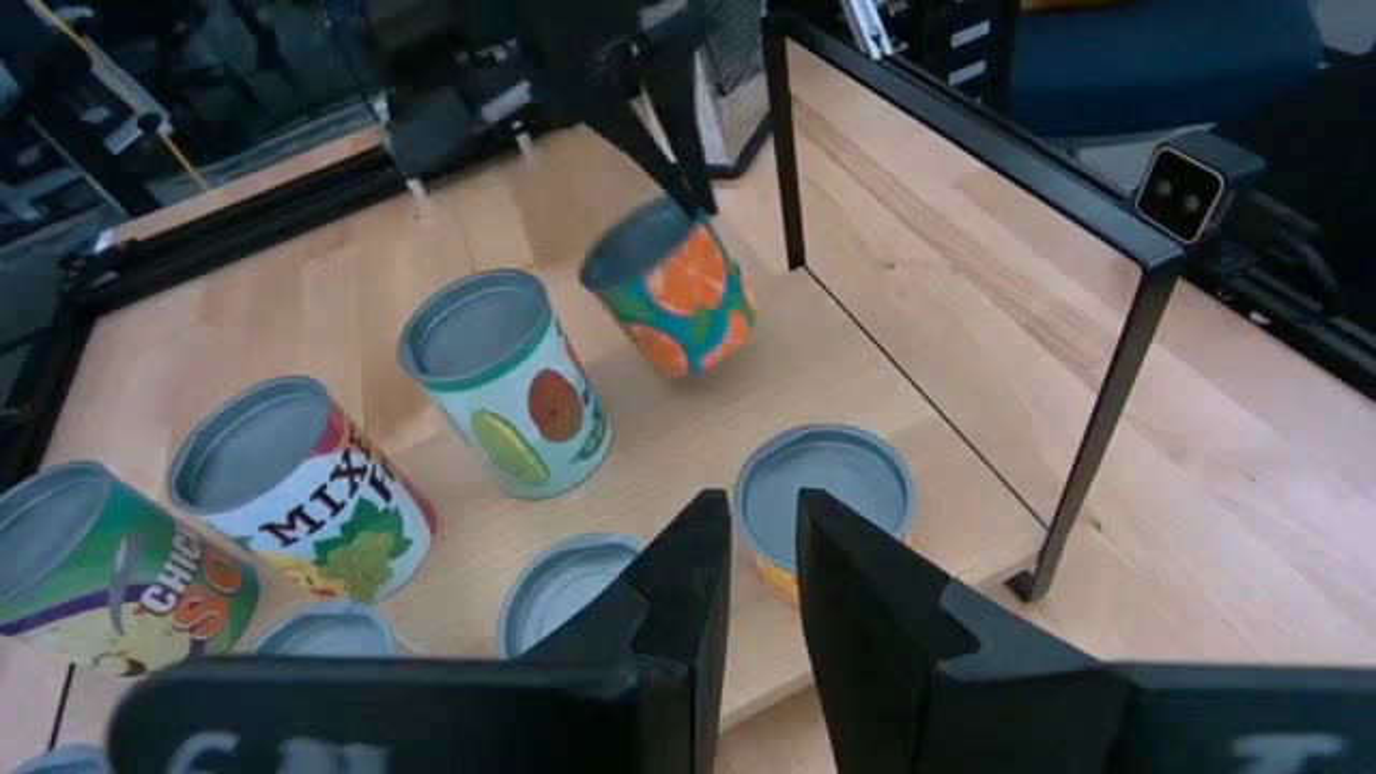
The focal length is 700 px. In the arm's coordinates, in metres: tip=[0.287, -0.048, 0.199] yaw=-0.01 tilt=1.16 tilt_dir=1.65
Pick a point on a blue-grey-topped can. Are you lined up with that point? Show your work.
Blue-grey-topped can: pixel (489, 357)
Going straight down, the gripper lands: below the image
Error right in the image ≈ -0.108 m
Error up in the image ≈ 0.143 m
Image right, in the arm's axes = (cos(yaw), sin(yaw)) = (cos(-0.01), sin(-0.01)) = (1.000, -0.010)
Image up, in the arm's axes = (-sin(yaw), cos(yaw)) = (0.010, 1.000)
Move = error right × image right + error up × image up = -0.108 × (1.000, -0.010) + 0.143 × (0.010, 1.000) = (-0.107, 0.144) m
New position = tip + move = (0.287, -0.048) + (-0.107, 0.144) = (0.180, 0.096) m
Length of the move = √((-0.107)² + 0.144²) = 0.179 m
Lined up (within 0.02 m)? 0.179 ≥ 0.02, so no
